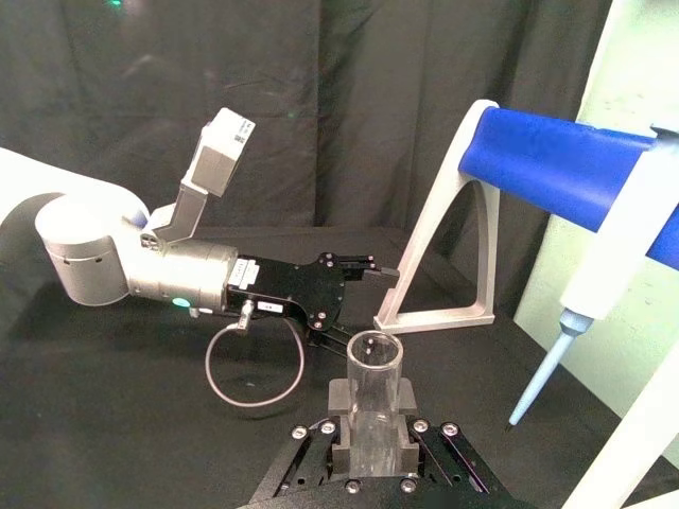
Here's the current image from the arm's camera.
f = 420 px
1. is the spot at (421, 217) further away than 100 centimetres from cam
no
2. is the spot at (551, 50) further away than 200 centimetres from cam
no
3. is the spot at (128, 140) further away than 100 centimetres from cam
no
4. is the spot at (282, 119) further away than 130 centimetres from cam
no
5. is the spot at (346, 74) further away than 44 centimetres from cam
yes
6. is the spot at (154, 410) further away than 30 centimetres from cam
yes
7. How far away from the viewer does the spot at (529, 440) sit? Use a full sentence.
From the lens, the spot at (529, 440) is about 39.3 centimetres away.
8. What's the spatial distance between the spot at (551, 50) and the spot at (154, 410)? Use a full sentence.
The actual distance between the spot at (551, 50) and the spot at (154, 410) is close to 82.8 centimetres.
